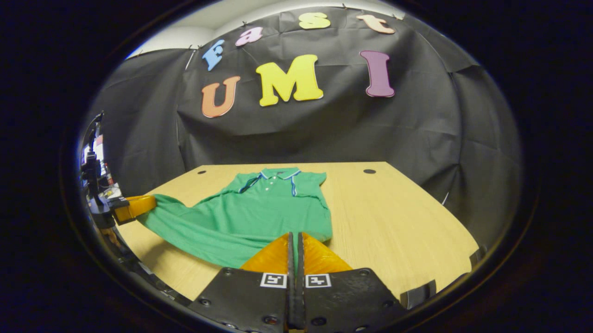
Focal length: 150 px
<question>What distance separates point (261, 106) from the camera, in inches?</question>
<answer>around 28.0 in</answer>
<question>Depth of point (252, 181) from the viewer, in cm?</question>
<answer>around 53.3 cm</answer>
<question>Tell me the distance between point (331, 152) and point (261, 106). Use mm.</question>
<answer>around 466 mm</answer>
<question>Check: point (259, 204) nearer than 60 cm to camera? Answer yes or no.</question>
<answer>yes</answer>
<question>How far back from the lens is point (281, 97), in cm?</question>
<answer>around 66.7 cm</answer>
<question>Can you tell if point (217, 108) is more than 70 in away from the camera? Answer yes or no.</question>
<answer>no</answer>
